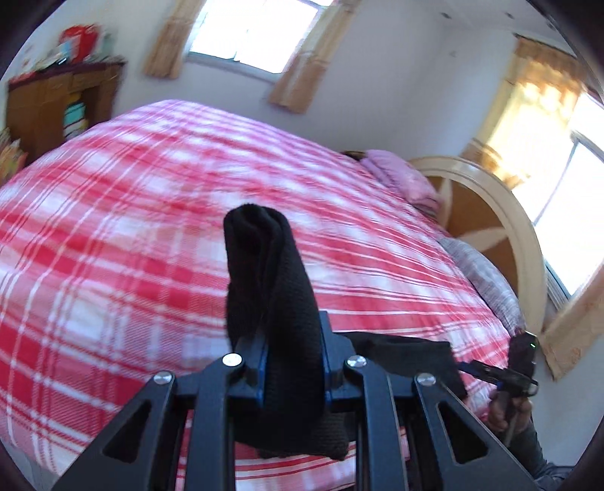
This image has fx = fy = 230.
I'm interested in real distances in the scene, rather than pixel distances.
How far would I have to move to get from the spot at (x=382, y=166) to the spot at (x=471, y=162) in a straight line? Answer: 26.9 inches
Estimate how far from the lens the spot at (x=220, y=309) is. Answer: 10.6 inches
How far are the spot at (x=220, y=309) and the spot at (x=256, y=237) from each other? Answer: 6.8 inches
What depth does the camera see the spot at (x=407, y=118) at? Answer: 73.5 inches
